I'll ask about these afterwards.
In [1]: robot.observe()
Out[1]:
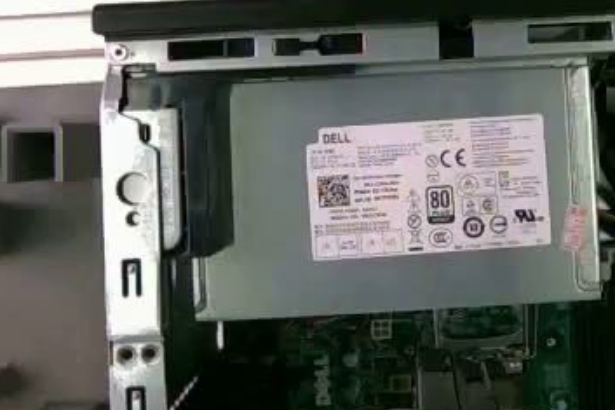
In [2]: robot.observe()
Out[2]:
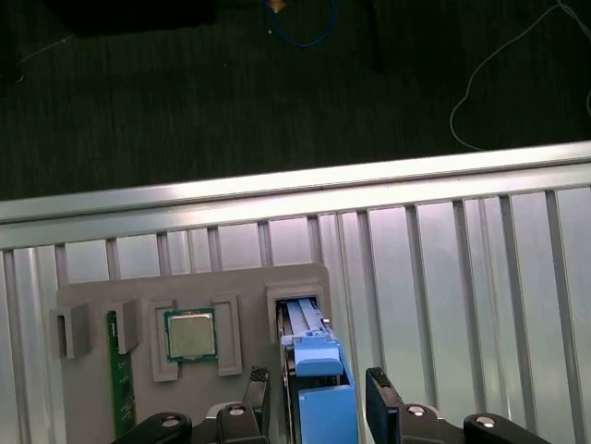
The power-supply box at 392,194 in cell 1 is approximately 7.6 cm in width.
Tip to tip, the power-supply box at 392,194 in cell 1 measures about 11.7 cm.
